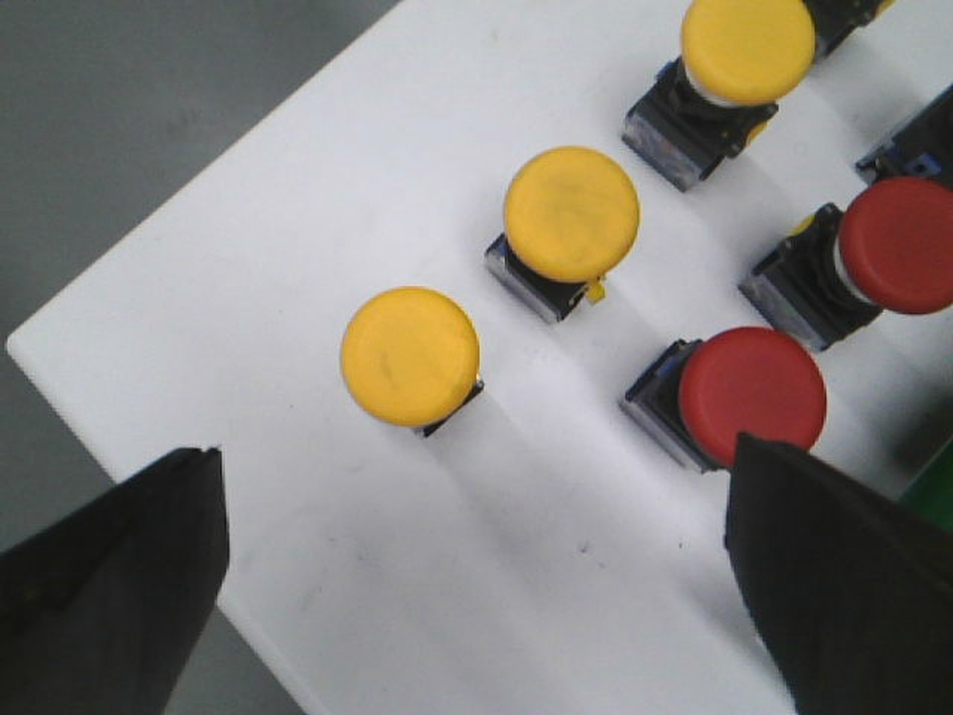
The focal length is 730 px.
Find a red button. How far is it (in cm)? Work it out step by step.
Location: (752, 380)
Endpoints: (681, 408), (821, 377)
Size in the image = sqrt((821 - 681)^2 + (408 - 377)^2) = 143 px
Real size: about 3.8 cm
Depth = focal length * real size / size in the image = 730 * 3.8 / 143 = 19.4 cm
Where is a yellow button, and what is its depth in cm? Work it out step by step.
Location: (571, 212)
Endpoints: (505, 215), (639, 215)
Size in the image = 639 - 505 = 134 px
Real size: about 3.7 cm
Depth = focal length * real size / size in the image = 730 * 3.7 / 134 = 20.2 cm
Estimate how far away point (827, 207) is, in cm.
23.9
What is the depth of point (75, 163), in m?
1.047
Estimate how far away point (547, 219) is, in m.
0.201
